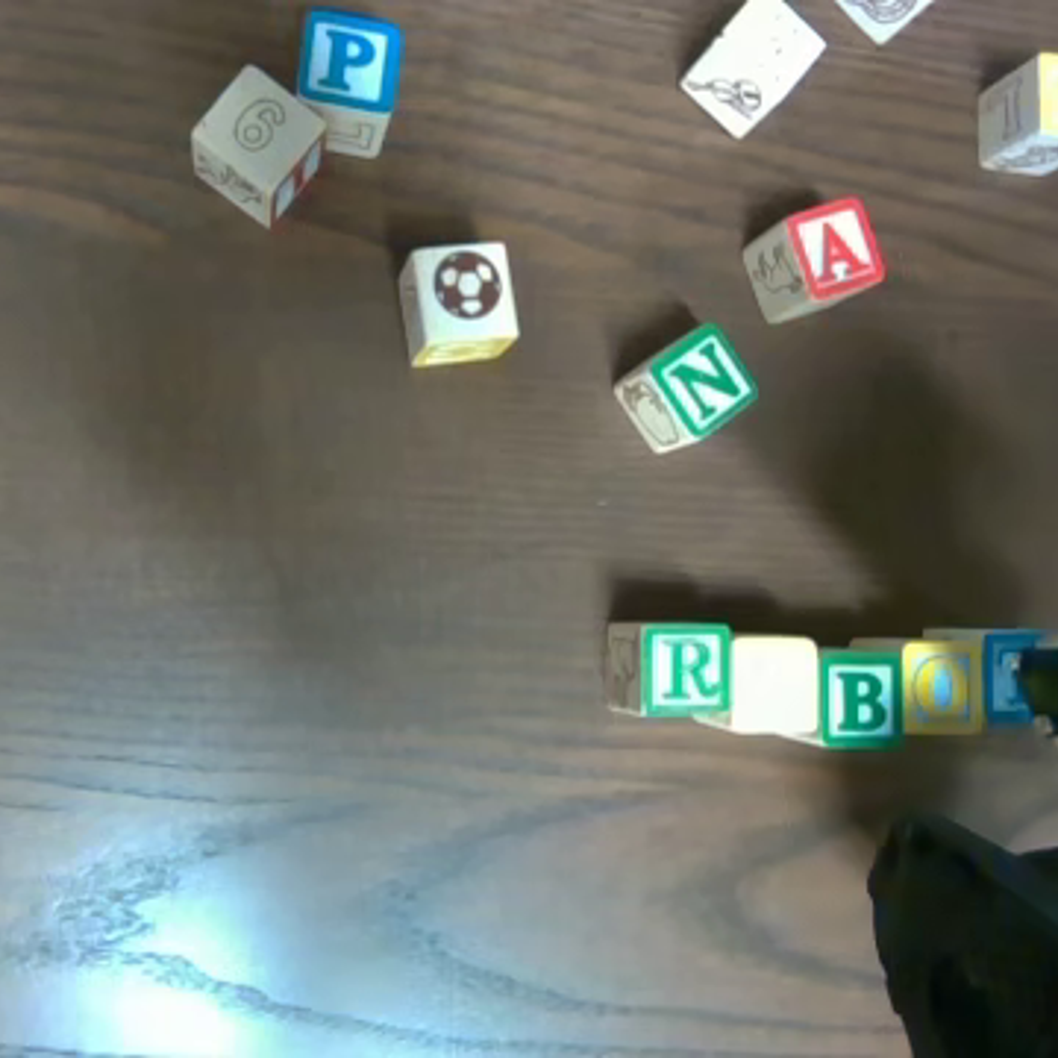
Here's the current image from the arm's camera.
The breadth of the pale block at (771, 689) is about 0.030 m.
Taking depth into account, the pale block at (771, 689) and the soccer-ball block at (462, 301) are 0.155 m apart.
